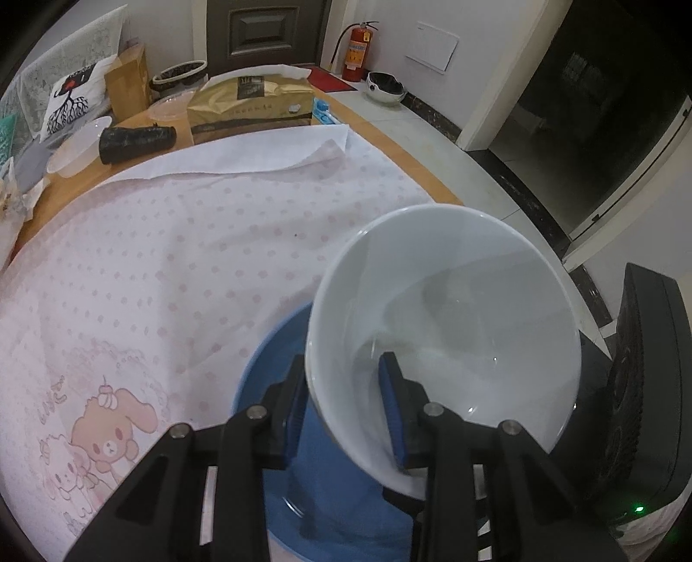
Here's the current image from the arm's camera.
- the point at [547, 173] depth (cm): 145.9
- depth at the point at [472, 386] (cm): 12.9
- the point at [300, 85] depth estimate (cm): 24.6
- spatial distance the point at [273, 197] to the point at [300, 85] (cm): 16.1
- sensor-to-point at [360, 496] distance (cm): 13.7
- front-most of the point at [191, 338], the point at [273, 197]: point at [191, 338]
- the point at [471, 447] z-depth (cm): 6.2
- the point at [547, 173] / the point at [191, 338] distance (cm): 233.6
